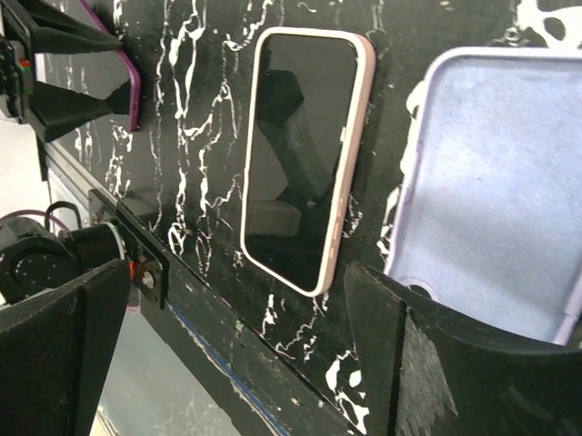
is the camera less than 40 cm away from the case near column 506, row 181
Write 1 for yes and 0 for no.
1
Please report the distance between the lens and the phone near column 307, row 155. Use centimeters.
22.6 cm
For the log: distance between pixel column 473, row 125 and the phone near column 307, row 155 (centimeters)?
8.6 cm
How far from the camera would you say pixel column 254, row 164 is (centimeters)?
25.7 cm
